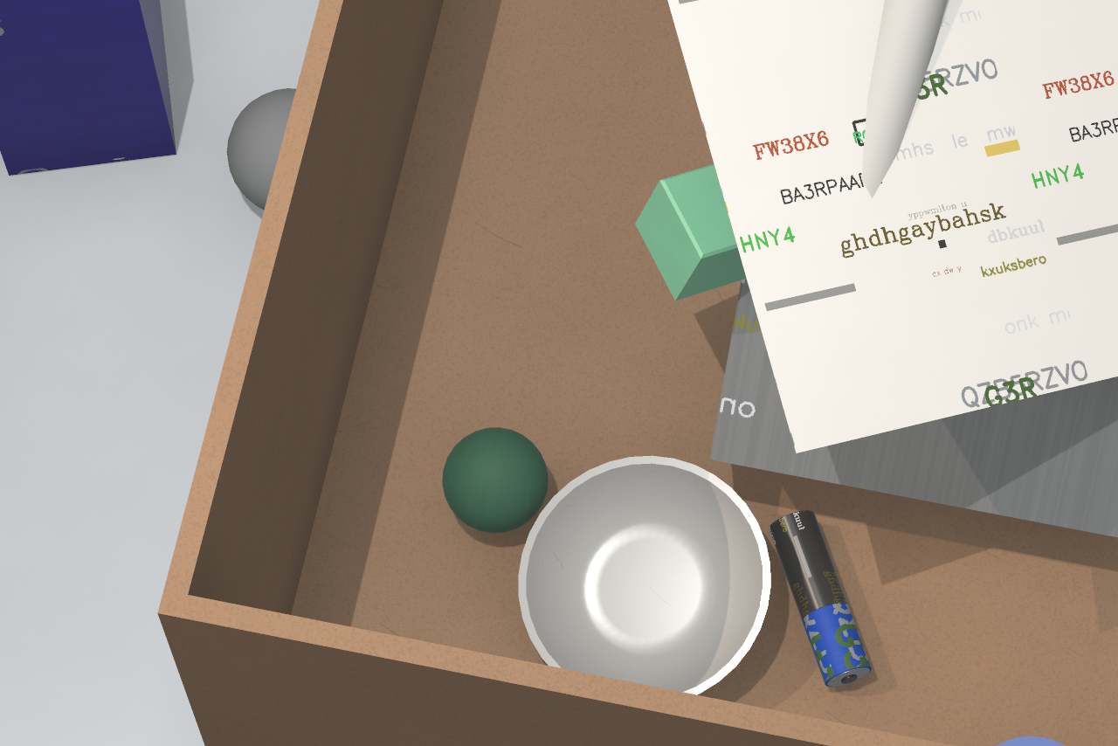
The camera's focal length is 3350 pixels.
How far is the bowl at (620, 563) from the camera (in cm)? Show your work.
Real span ≈ 9.3 cm
Opposite edges: (525, 545), (768, 593)
Apparent span = √((768 - 525)² + (593 - 545)²) = 248 px
Distance = focal length × real span / apparent span = 3350 × 9.3 / 248 = 125.6 cm
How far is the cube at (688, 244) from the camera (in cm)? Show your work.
Real span ≈ 4.4 cm
Opposite edges: (669, 178), (703, 291)
Apparent span = √((703 - 669)² + (291 - 178)²) = 118 px
Distance = focal length × real span / apparent span = 3350 × 4.4 / 118 = 124.9 cm
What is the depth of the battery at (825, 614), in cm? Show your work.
Real span ≈ 6.7 cm
Opposite edges: (789, 514), (850, 682)
Apparent span = √((850 - 789)² + (682 - 514)²) = 179 px
Distance = focal length × real span / apparent span = 3350 × 6.7 / 179 = 125.4 cm
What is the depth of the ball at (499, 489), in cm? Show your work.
Real span ≈ 3.9 cm
Opposite edges: (471, 433), (518, 527)
Apparent span = √((518 - 471)² + (527 - 433)²) = 105 px
Distance = focal length × real span / apparent span = 3350 × 3.9 / 105 = 124.4 cm
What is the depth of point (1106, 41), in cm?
120.4
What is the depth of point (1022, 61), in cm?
119.4
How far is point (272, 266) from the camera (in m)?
1.078
